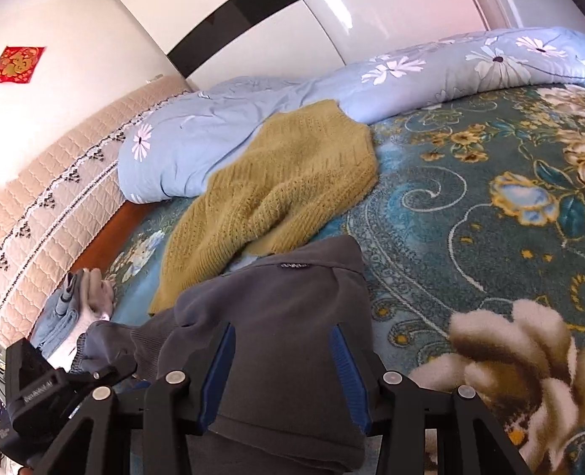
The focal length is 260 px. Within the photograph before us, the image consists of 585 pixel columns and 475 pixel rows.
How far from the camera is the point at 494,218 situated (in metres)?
0.177

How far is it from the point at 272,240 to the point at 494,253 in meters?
0.236

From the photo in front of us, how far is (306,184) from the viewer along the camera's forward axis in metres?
0.324

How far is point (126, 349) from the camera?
0.918 feet

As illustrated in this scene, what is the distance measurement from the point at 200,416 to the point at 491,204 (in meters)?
0.263

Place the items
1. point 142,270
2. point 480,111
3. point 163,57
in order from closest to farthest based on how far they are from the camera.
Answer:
point 480,111
point 142,270
point 163,57

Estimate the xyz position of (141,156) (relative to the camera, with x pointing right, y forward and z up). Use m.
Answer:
(-0.581, 0.853, 0.328)

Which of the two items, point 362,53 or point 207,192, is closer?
point 207,192

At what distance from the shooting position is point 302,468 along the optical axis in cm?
10.4

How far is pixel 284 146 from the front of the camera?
0.456 metres

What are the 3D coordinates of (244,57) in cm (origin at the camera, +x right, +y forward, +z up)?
(-30.9, 143.8, 124.1)

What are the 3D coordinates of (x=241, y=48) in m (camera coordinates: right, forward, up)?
(-0.322, 1.392, 1.294)

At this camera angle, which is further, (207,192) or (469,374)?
(207,192)

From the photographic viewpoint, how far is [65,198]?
0.743 m

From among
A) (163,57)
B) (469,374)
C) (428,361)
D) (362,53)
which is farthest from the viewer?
(163,57)

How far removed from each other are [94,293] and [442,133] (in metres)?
0.778

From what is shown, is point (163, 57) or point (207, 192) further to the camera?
point (163, 57)

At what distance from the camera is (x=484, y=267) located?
15.5 cm

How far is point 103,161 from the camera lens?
91.3 cm

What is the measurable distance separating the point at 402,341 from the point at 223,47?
6.405 ft

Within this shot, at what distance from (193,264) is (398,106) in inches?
18.07

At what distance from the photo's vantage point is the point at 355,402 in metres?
0.070

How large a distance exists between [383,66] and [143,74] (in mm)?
1613
